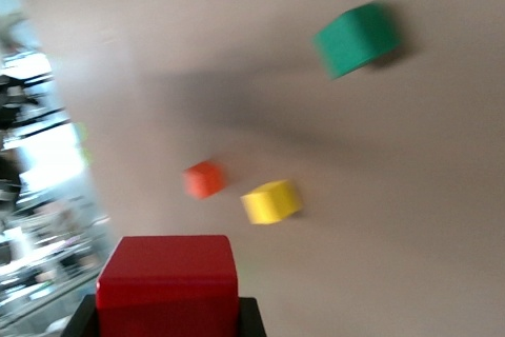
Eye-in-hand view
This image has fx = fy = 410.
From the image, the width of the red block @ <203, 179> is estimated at 0.08 m.
